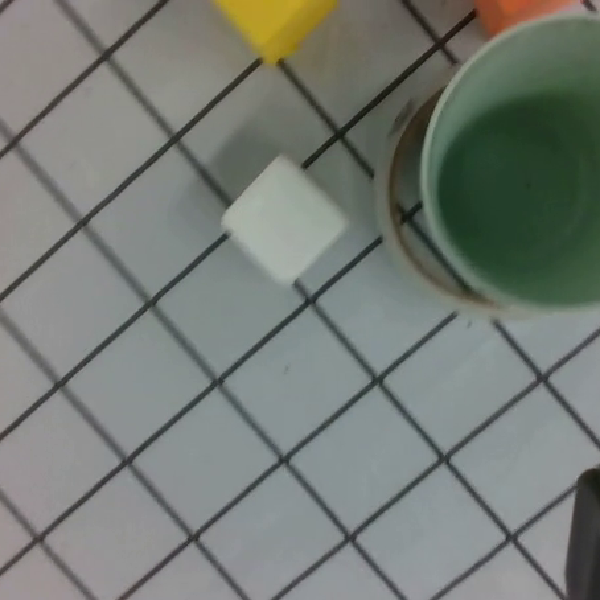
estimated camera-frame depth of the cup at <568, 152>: 30.4 cm
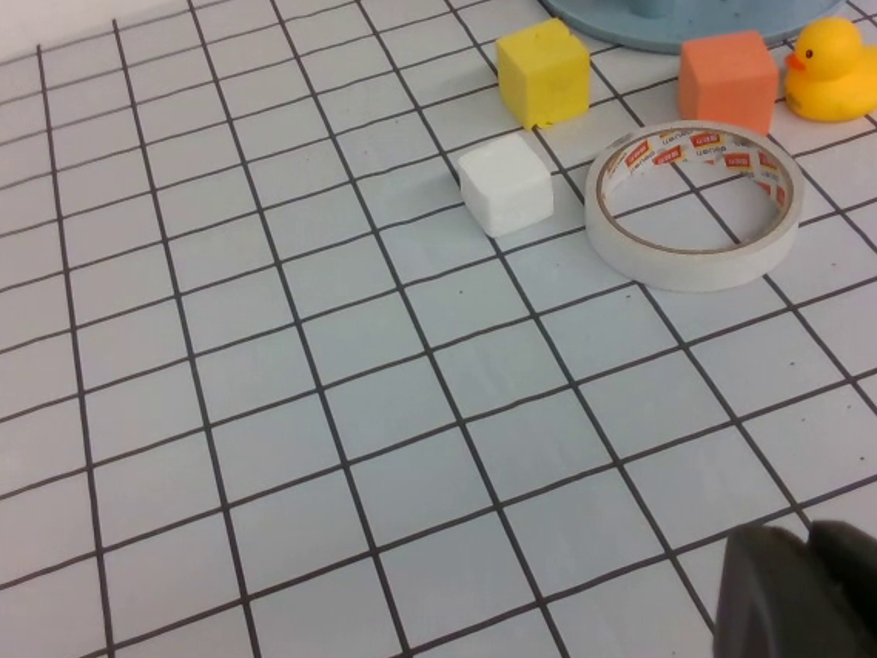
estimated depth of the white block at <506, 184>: 41.3 cm
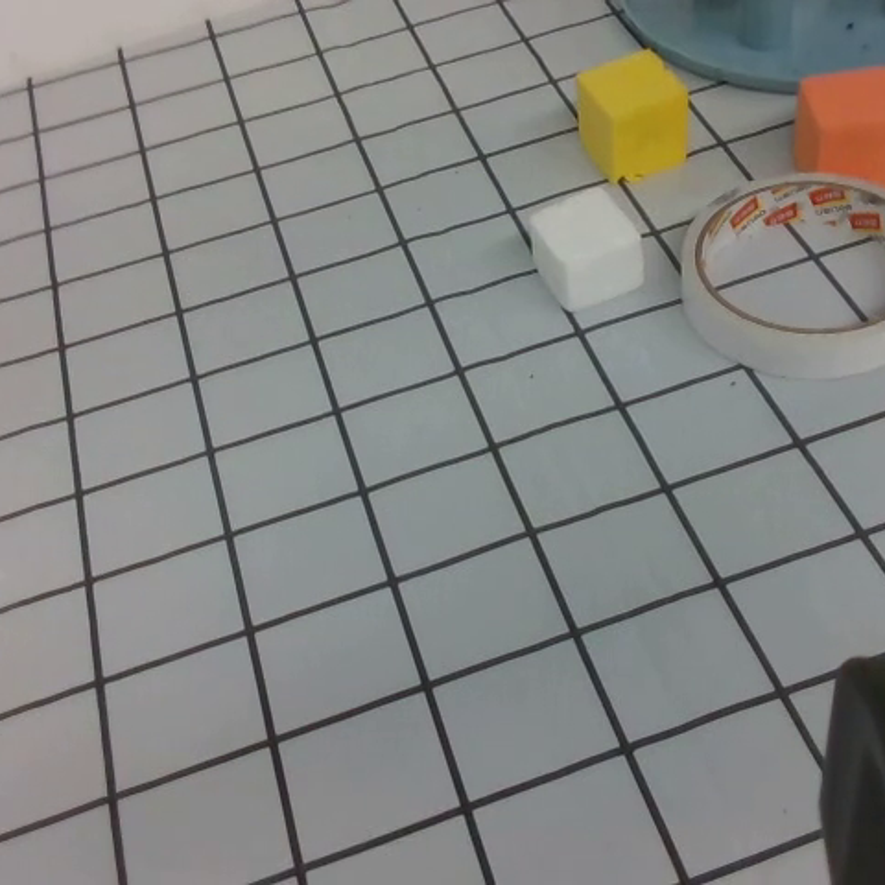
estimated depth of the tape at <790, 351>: 38.8 cm
